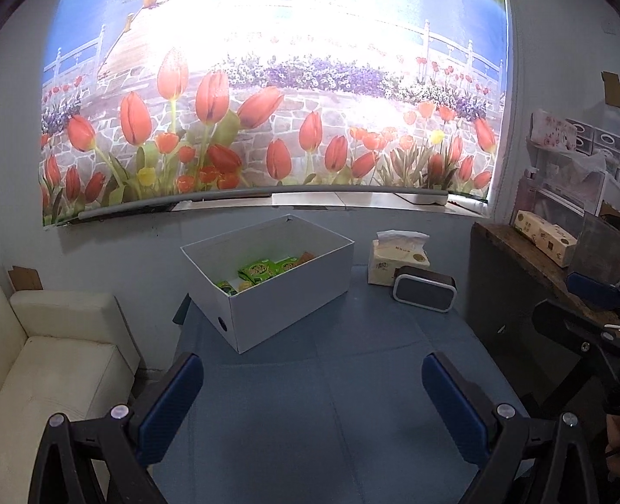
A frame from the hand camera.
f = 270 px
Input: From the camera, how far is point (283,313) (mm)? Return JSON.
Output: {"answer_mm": 444}
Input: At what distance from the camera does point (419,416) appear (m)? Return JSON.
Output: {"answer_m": 0.307}
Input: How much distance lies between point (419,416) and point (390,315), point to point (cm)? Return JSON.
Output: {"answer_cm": 23.0}
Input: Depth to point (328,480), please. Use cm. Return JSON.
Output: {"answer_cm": 22.7}
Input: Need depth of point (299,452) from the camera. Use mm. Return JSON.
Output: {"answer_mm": 262}
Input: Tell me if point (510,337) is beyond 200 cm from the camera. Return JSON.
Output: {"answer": false}
